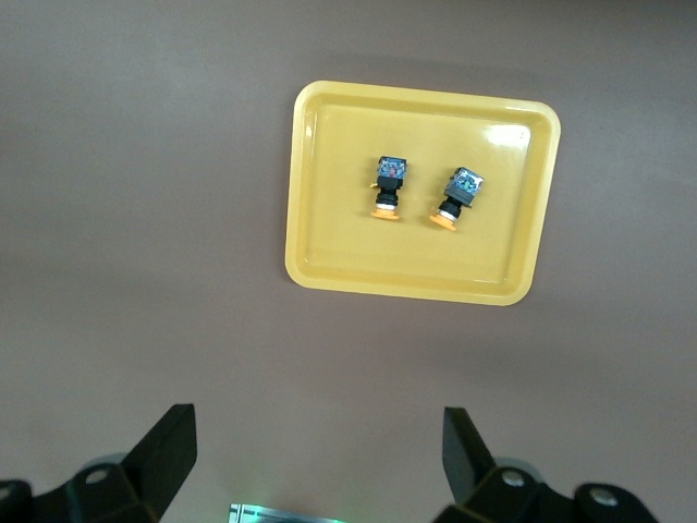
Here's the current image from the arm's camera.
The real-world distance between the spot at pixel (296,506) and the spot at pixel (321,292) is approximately 37 cm.
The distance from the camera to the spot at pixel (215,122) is 55 cm.
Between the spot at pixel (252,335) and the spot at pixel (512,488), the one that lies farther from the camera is the spot at pixel (252,335).
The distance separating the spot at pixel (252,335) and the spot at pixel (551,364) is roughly 45 cm.
